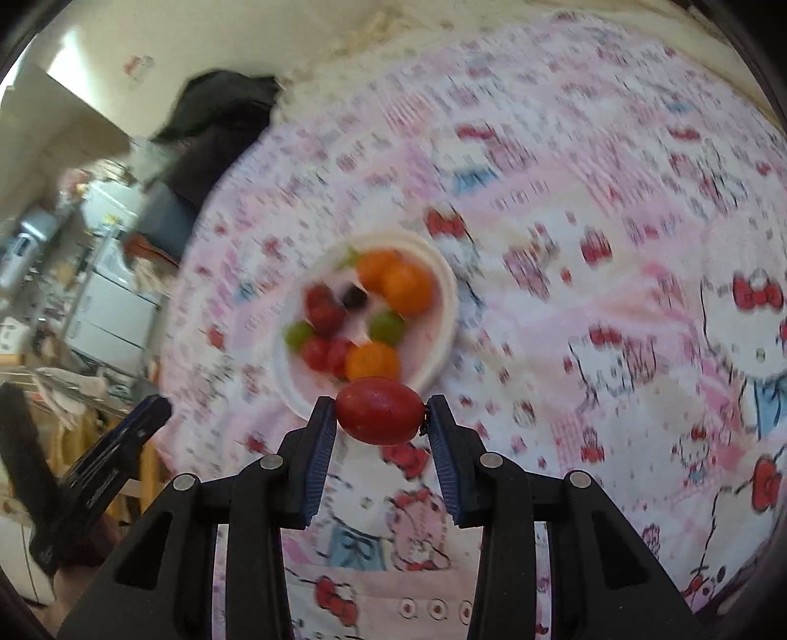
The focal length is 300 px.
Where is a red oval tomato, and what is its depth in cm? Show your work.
Pixel: (381, 412)
Opposite edges: (335, 403), (423, 420)
Apparent span = √((423 − 335)² + (420 − 403)²) = 90 px
Real span ≈ 3.5 cm
Depth = focal length × real span ÷ apparent span = 300 × 3.5 ÷ 90 = 11.7 cm
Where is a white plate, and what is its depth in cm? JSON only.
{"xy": [424, 349], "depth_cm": 24.9}
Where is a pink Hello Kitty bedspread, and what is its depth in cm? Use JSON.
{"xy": [599, 194], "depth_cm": 19.0}
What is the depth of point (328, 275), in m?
0.334
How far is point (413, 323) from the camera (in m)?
0.266
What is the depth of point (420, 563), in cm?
15.2
